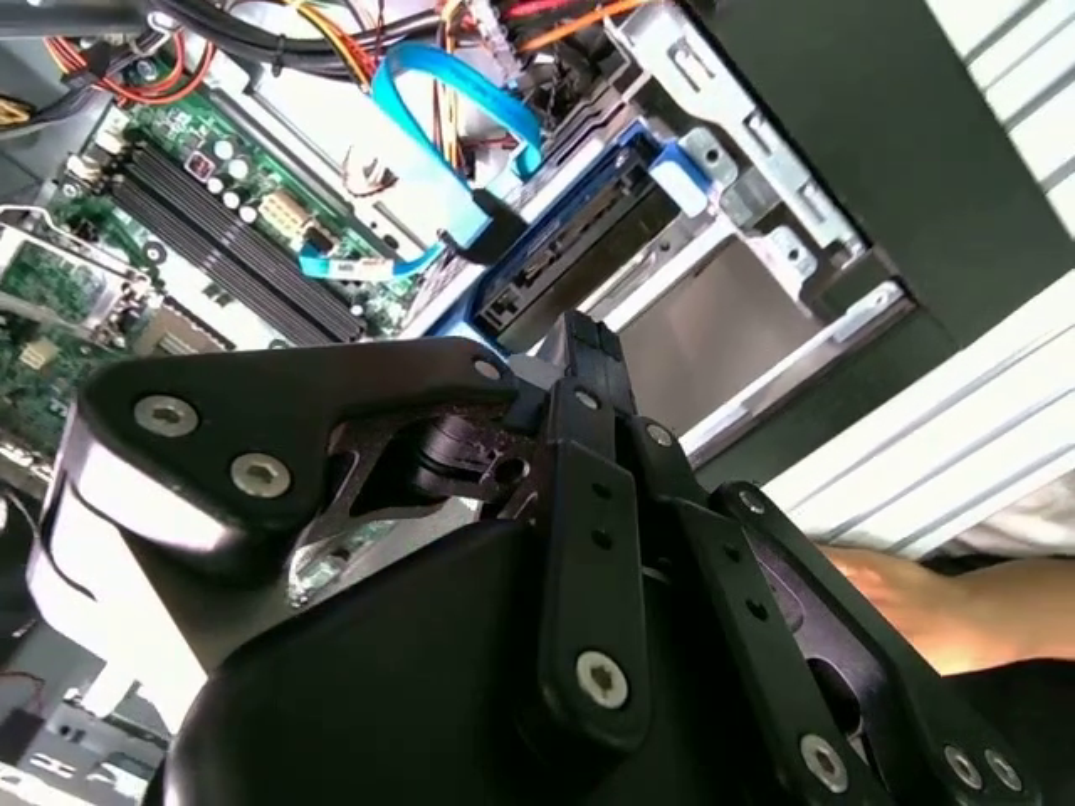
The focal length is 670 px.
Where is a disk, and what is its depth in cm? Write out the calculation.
Pixel: (580, 252)
Endpoints: (547, 215), (609, 276)
Size in pixels = √((609 - 547)² + (276 - 215)²) = 87 px
Actual size ≈ 2.4 cm
Distance = focal length × actual size / size in pixels = 670 × 2.4 / 87 = 18.5 cm
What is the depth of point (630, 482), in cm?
10.0
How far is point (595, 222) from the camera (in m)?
0.182
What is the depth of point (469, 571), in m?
0.079
